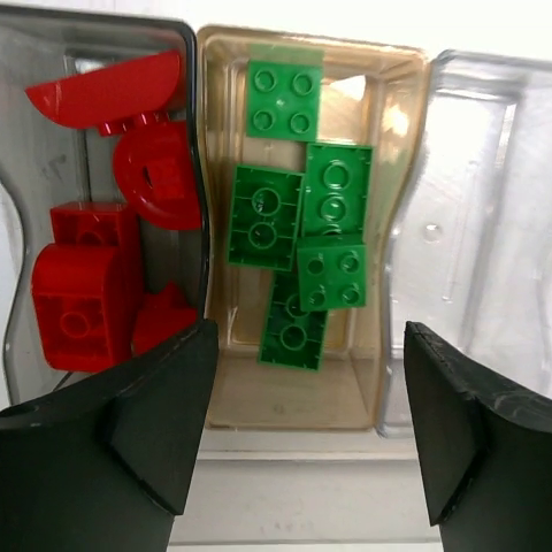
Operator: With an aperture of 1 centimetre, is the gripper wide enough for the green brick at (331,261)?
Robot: no
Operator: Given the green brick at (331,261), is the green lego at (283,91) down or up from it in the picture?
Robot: up
